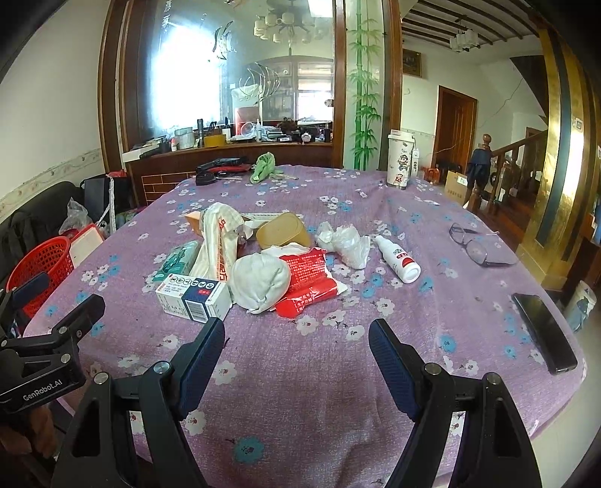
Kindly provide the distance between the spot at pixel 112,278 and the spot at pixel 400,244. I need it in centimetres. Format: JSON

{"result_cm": 47}

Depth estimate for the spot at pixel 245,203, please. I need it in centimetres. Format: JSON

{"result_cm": 50}

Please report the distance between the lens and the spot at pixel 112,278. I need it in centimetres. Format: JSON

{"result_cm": 27}

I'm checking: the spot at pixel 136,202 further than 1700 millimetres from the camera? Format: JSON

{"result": false}

